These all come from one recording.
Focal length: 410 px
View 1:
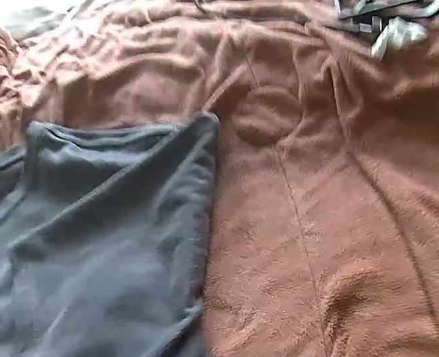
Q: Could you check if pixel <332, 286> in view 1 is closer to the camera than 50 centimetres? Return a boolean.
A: True
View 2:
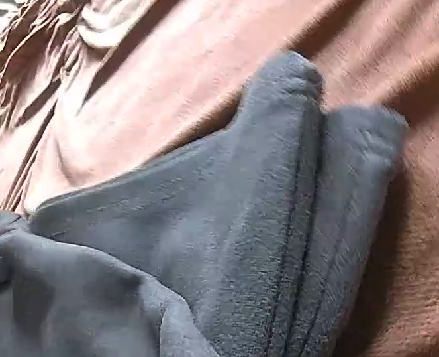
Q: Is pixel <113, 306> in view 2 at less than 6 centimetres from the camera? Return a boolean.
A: False
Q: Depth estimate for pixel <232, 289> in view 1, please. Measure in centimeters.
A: 25.8 centimetres
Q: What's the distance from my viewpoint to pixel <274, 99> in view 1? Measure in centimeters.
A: 32.3 centimetres
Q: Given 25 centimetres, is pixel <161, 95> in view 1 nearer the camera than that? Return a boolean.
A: False
